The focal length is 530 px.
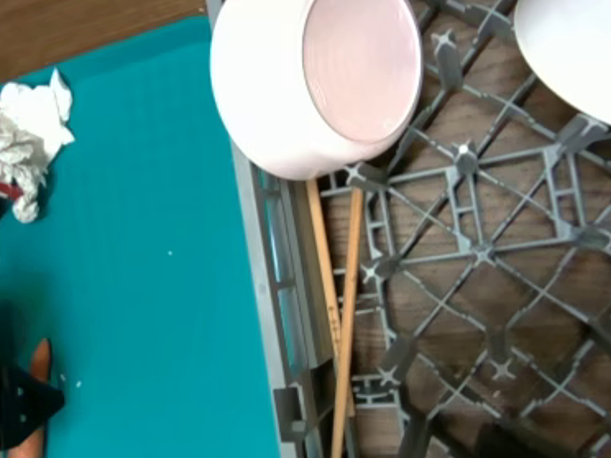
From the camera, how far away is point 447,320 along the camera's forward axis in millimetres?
348

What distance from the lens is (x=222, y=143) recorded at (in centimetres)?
39.9

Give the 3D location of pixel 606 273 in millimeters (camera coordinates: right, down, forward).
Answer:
(166, 25, 325)

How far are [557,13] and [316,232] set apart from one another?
17.4 cm

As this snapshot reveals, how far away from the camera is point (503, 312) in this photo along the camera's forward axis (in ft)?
1.112

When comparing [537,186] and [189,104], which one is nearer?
[537,186]

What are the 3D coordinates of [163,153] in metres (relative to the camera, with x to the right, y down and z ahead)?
(-0.114, -0.060, 0.415)

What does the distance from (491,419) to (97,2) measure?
43.4 cm

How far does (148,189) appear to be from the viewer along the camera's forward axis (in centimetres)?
41.9

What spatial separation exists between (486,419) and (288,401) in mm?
130

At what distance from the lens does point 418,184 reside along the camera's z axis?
0.352 metres

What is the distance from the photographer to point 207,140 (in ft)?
1.322

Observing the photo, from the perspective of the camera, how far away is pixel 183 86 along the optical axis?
41.0 centimetres

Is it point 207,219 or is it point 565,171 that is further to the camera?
point 207,219

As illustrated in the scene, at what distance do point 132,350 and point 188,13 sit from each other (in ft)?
0.898

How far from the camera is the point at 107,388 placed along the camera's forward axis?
0.431 meters

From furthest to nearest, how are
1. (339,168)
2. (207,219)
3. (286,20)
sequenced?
(207,219), (339,168), (286,20)

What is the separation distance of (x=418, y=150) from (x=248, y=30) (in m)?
0.145

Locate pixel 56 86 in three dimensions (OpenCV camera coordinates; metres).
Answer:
(-0.212, -0.123, 0.432)

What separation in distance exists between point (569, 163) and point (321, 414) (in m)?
0.201

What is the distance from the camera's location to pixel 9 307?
467 mm

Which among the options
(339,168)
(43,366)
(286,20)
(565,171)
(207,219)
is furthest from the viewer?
(43,366)
